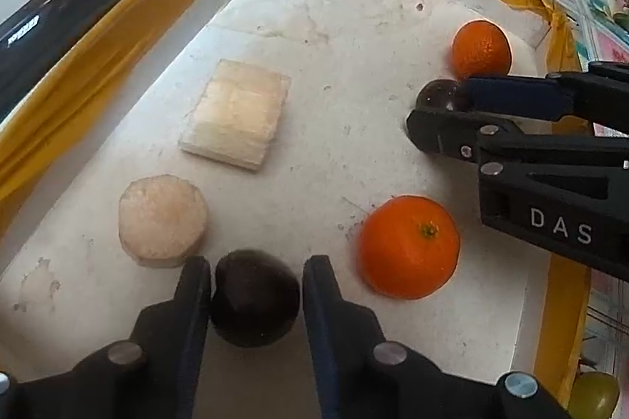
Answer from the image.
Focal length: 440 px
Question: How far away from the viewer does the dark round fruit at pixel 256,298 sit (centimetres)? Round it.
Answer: It's about 11 cm away.

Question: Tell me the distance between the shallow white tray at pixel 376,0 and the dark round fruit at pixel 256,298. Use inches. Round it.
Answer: approx 8 in

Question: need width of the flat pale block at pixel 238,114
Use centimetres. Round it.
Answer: Roughly 3 cm.

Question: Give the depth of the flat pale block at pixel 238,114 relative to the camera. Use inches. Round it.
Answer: Estimated at 6 in.

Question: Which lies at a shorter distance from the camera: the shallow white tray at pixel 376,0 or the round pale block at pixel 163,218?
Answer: It looks like the round pale block is nearer.

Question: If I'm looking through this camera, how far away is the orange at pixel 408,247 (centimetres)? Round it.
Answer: Approximately 13 cm.

